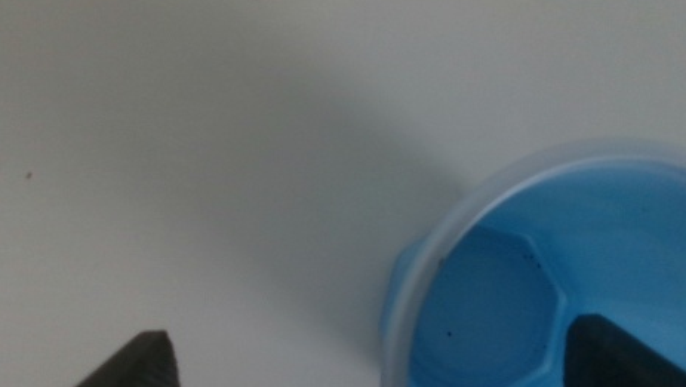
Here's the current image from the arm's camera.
<question>Is pixel <645, 381> more remote from the camera than the cup near <471, 306>? (Y/N)</question>
<answer>N</answer>
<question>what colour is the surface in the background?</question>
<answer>greyish white</answer>
<question>How far off is pixel <618, 243> from the cup near <471, 306>?</question>
<answer>roughly 41 millimetres</answer>
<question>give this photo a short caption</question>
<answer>gripper over a round container</answer>
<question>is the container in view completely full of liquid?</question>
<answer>no, it looks empty apart from a few tiny dark specks.</answer>
<question>How far from the camera would you say pixel <618, 243> is?</question>
<answer>roughly 171 millimetres</answer>
